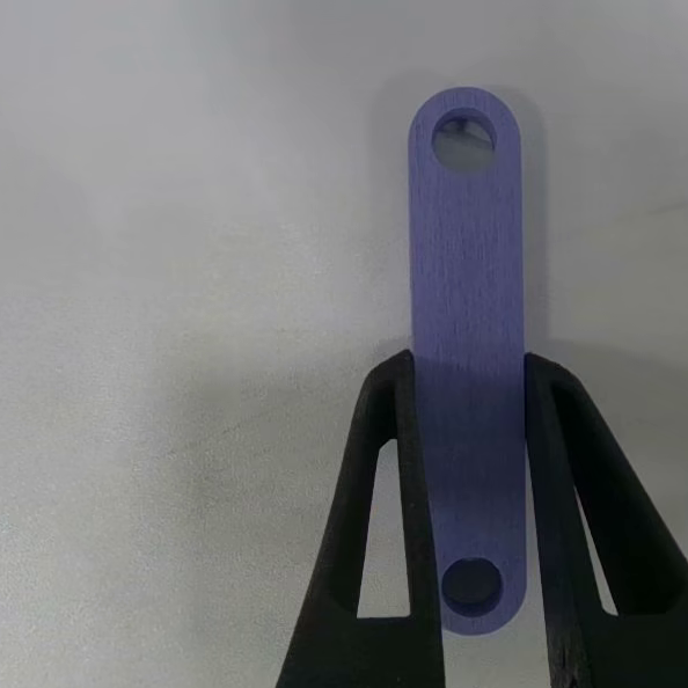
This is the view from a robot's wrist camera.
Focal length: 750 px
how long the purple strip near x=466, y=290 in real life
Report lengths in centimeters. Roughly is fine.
Best guess, 9 cm.
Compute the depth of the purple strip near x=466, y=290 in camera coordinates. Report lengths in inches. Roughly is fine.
The depth is 4 in.
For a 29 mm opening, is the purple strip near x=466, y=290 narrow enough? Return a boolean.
true
